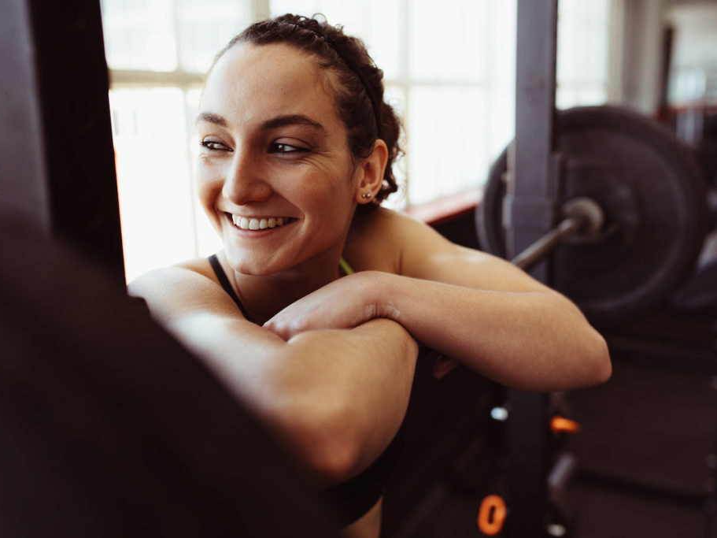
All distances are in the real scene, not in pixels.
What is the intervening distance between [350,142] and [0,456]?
1.95 feet

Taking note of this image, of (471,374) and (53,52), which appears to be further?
(471,374)

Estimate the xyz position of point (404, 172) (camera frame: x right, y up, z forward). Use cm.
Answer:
(8, 17, 113)

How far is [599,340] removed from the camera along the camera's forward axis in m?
0.84

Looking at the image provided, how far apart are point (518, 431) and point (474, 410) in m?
1.45

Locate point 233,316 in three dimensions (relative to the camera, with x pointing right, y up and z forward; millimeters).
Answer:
(-123, -46, 610)

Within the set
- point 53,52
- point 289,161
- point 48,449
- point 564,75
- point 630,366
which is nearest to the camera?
point 48,449

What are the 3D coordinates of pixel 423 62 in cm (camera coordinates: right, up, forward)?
(26, 84, 254)

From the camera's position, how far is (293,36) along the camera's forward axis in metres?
0.70

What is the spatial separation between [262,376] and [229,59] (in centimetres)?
38

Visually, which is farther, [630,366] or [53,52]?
[630,366]

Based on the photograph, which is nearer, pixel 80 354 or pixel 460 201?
pixel 80 354

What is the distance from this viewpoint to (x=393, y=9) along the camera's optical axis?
2.28 meters

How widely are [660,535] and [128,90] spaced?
86.0 inches

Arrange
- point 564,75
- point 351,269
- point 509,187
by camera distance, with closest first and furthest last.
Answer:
point 351,269 → point 509,187 → point 564,75

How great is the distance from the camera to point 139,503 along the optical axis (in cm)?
21

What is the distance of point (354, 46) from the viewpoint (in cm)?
80

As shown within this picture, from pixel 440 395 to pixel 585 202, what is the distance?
1.13 m

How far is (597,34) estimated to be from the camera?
200 inches

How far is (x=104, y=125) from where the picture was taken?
0.33 metres

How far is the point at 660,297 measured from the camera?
5.00ft

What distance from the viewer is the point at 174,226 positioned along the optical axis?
1442 millimetres

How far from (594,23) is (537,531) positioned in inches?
180
